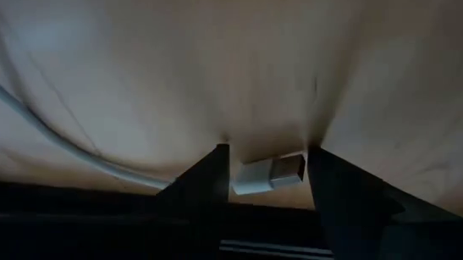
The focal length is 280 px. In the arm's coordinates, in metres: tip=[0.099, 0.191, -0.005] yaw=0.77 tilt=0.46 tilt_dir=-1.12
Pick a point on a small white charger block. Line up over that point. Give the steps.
Small white charger block: pixel (267, 174)
Spot straight below the gripper: (268, 146)
Offset right in the image ≈ 0.001 m
Offset up in the image ≈ -0.006 m
Image right, in the arm's axes = (cos(yaw), sin(yaw)) = (cos(0.77), sin(0.77)) = (0.718, 0.696)
Image up, in the arm's axes = (-sin(yaw), cos(yaw)) = (-0.696, 0.718)
Move = offset right * image right + offset up * image up = 0.001 * (0.718, 0.696) + (-0.006) * (-0.696, 0.718) = (0.005, -0.004) m
Target = tip + move = (0.099, 0.191) + (0.005, -0.004) = (0.104, 0.187) m
Length of the move = sqrt(0.005^2 + (-0.004)^2) = 0.006 m
Lined up before the move (within 0.02 m)? 0.006 < 0.02, so yes
